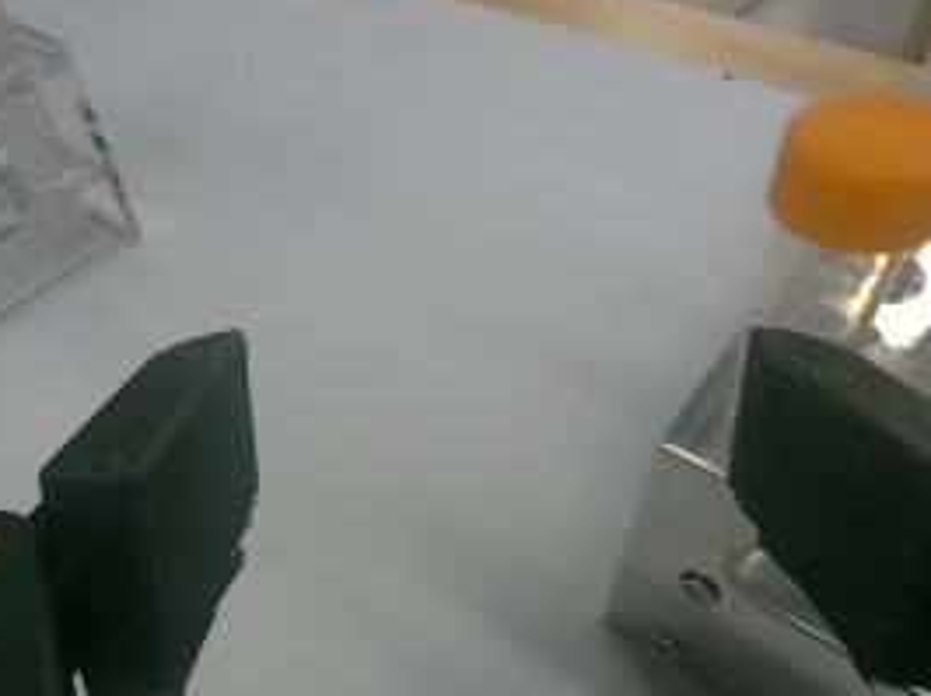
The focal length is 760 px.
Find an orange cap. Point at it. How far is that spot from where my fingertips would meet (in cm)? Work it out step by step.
Where the fingertips would meet: pixel (500, 432), depth ≈ 11.2 cm
Orange cap: pixel (869, 162), depth ≈ 8.8 cm
Ahead = object depth - fingertip depth = 8.8 - 11.2 = -2.4 cm
Right of the fingertips ≈ 4.1 cm
Down from the fingertips ≈ -3.3 cm
Distance = √(ahead² + right² + down²) = √((-2.4)² + 4.1² + (-3.3)²) = 5.8 cm
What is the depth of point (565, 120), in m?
0.326
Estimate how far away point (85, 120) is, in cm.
24.4
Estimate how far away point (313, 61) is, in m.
0.367
